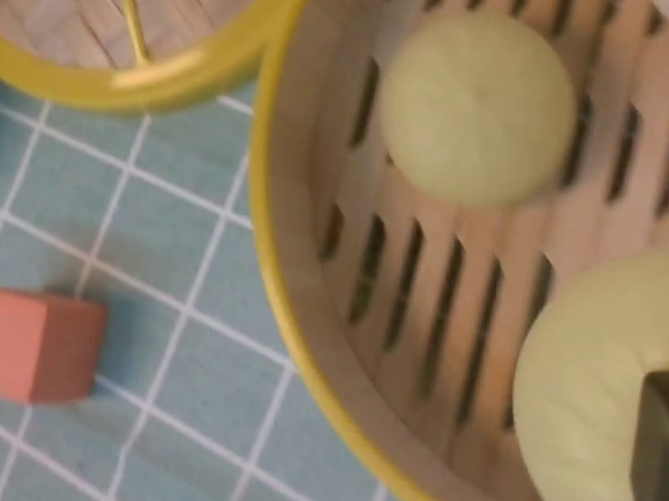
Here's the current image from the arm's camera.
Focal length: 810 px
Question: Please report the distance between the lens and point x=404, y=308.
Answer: 259 millimeters

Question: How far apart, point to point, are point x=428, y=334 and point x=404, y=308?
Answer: 12 millimeters

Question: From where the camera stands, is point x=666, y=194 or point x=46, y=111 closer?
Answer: Point x=666, y=194

